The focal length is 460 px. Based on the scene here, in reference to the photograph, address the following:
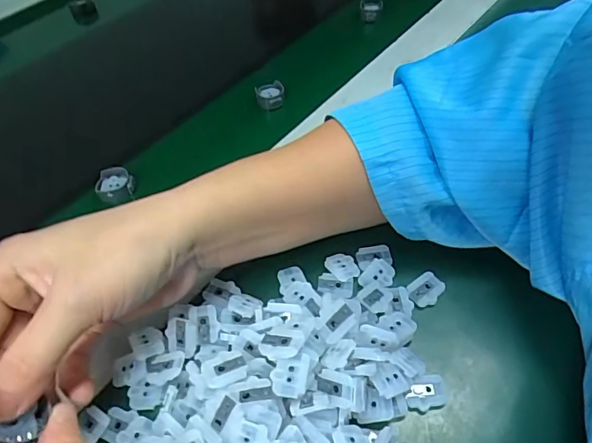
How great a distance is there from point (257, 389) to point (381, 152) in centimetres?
14.0

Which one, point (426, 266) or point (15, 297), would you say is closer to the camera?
point (15, 297)

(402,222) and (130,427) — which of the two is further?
(402,222)

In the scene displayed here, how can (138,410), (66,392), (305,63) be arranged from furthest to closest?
(305,63) > (138,410) > (66,392)

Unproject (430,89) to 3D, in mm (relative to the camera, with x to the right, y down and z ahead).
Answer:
(78, -76, 265)

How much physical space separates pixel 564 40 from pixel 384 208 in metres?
0.122

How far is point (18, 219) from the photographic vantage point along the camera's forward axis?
0.899 metres

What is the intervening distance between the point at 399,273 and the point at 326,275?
0.045 meters

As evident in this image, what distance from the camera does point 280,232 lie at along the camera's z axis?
25.3 cm

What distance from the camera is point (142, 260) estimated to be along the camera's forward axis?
0.650 ft

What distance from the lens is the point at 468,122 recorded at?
245mm

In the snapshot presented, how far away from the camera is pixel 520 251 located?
26.5 centimetres

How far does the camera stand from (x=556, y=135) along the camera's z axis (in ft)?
0.746

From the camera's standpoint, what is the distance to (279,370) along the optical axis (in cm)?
21.9

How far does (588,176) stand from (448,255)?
10.0 centimetres

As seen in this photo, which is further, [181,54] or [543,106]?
[181,54]

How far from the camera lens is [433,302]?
27.3 cm

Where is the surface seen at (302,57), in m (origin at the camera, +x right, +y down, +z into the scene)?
(0.008, -0.197, 0.550)

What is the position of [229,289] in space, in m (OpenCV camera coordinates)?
(-0.041, 0.042, 0.283)

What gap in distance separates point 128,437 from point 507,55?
27.6 cm

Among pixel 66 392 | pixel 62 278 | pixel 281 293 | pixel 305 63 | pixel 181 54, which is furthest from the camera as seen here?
pixel 181 54

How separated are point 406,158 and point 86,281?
17.2 centimetres

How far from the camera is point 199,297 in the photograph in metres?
0.284
